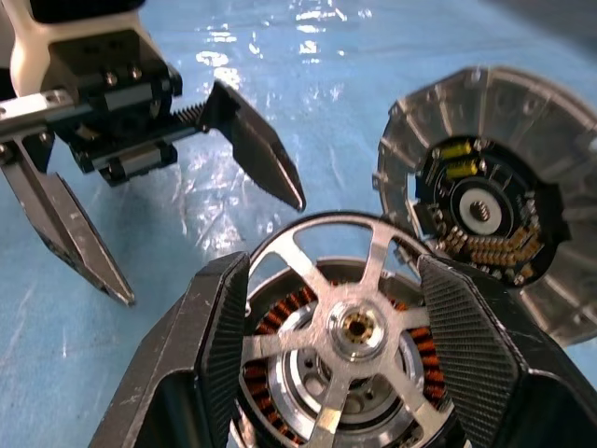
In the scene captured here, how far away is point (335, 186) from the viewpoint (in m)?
0.251

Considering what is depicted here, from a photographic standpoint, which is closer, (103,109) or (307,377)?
(307,377)

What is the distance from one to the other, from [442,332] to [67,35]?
0.177 m

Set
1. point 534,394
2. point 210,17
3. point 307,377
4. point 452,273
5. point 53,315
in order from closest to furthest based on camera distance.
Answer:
1. point 534,394
2. point 452,273
3. point 307,377
4. point 53,315
5. point 210,17

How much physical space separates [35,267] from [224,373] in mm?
188

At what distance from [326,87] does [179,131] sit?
0.669ft

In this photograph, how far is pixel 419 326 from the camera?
0.381 feet

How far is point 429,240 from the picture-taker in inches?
5.50

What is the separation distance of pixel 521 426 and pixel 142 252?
7.78 inches

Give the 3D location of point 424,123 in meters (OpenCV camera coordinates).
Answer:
(0.044, -0.034, 0.123)

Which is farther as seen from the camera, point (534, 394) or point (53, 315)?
point (53, 315)

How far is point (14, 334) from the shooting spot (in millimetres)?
178

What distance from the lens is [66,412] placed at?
154 millimetres

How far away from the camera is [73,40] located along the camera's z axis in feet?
0.489

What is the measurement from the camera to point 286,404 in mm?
115

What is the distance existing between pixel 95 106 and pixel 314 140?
0.175 m

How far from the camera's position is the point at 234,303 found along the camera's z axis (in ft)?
0.270

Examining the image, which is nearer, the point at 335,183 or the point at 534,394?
the point at 534,394

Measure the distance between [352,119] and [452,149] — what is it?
204 mm

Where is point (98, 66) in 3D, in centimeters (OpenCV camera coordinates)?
(-7.8, -6.3, 14.4)

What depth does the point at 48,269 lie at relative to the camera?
20.5cm

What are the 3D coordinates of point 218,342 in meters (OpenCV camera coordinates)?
(-0.015, 0.023, 0.070)

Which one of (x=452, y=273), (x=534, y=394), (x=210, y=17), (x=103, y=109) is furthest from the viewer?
(x=210, y=17)
